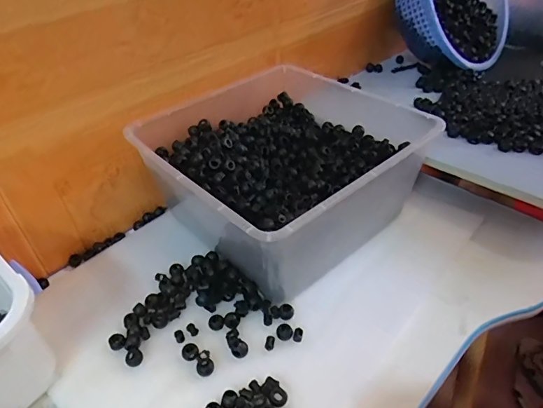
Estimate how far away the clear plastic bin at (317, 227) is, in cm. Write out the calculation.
Endpoints: (240, 270), (439, 118)
Real span ≈ 34.3 cm
Span in pixels = √((439 − 240)² + (270 − 118)²) = 250 px
Focal length ≈ 420 px
Distance from the camera = focal length × real span ÷ span in pixels = 420 × 34.3 ÷ 250 = 57.6 cm
